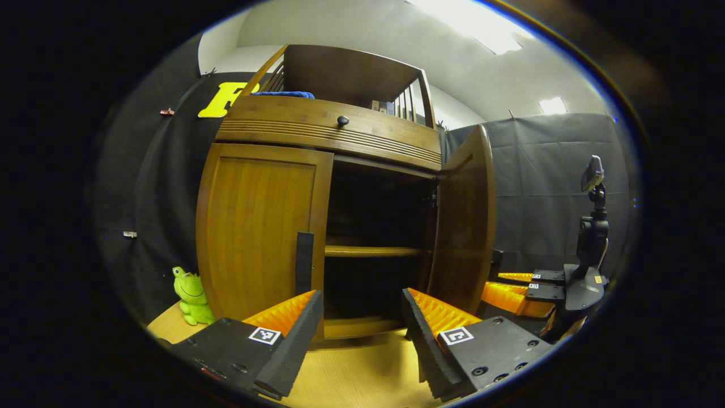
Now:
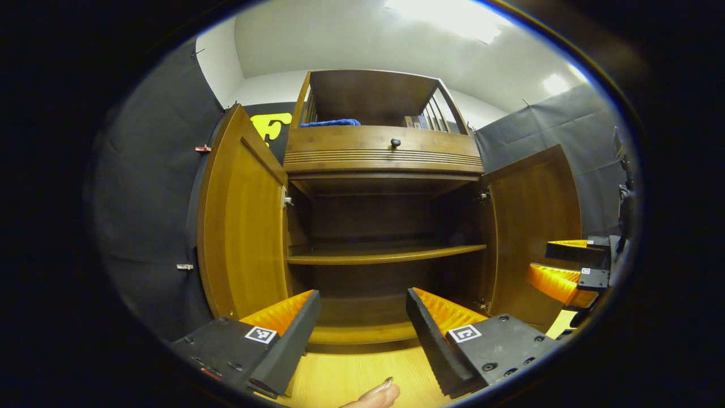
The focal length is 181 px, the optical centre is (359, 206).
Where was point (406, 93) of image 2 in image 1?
[382, 78]
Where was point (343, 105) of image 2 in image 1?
[313, 81]
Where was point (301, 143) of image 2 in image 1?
[242, 110]
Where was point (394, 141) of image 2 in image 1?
[342, 119]
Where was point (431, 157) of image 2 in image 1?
[382, 144]
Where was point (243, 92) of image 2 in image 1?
[229, 60]
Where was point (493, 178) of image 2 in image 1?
[450, 179]
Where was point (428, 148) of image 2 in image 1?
[382, 133]
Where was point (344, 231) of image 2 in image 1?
hidden
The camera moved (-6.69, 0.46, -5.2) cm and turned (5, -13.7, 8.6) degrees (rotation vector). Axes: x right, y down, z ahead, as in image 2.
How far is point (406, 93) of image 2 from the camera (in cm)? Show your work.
Same point in image 1: (382, 78)
Lens distortion: too large to triangulate
Depth by eye ≈ 69.3 cm
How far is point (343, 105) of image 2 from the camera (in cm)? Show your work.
Same point in image 1: (313, 81)
Lens distortion: too large to triangulate
Depth by eye ≈ 80.3 cm
